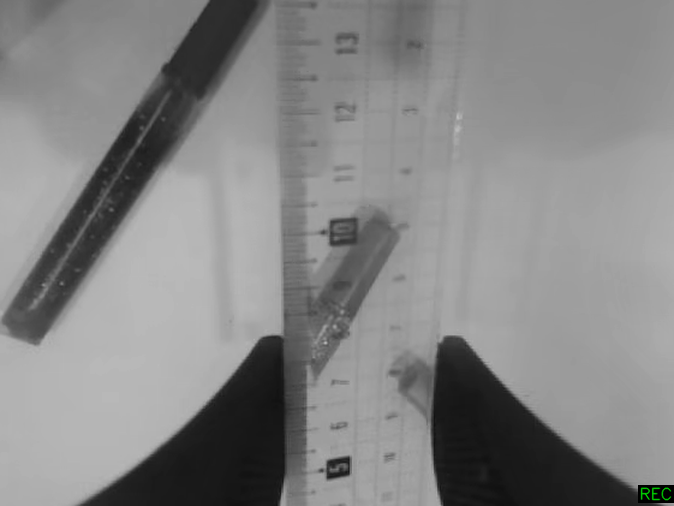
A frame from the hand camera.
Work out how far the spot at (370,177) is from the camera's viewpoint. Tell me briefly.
The spot at (370,177) sits about 11.0 cm away.
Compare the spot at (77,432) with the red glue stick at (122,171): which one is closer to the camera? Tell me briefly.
The red glue stick at (122,171), it seems.
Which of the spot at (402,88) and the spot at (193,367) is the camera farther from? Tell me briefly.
The spot at (193,367) is further.
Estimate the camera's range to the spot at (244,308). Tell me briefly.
It's 20.3 cm away.
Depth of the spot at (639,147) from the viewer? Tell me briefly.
19.7 cm.
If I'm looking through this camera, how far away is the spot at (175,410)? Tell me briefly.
About 21.4 cm.
